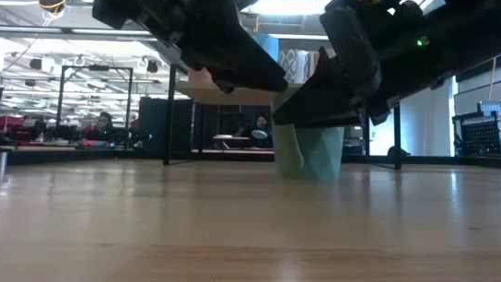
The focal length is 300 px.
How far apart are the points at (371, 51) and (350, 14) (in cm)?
2.8
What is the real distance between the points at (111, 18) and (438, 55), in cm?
32.2
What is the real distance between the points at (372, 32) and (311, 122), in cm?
10.2
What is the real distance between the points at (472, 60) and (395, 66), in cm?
5.8
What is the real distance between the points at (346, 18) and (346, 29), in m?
0.007
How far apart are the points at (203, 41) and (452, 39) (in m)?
0.193
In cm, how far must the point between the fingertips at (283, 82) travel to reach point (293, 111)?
2.9
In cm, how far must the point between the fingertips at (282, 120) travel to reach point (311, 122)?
3.0
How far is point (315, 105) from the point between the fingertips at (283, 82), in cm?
3.9
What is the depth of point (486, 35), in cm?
22.0
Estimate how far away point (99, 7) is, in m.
0.307
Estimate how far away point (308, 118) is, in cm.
25.8
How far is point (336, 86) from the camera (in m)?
0.229
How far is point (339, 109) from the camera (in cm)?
23.9
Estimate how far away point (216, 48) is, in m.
0.259
